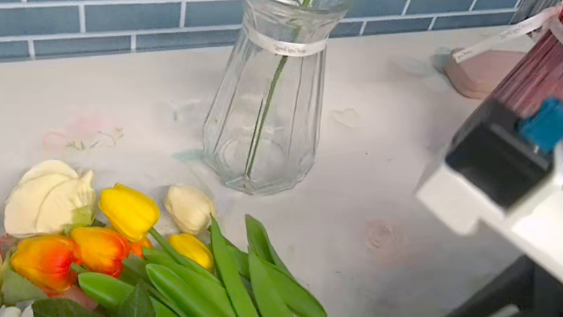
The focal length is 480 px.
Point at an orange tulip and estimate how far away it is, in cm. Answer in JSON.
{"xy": [47, 255], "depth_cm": 30.7}
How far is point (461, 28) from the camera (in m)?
0.738
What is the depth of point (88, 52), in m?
0.602
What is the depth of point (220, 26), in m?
0.641
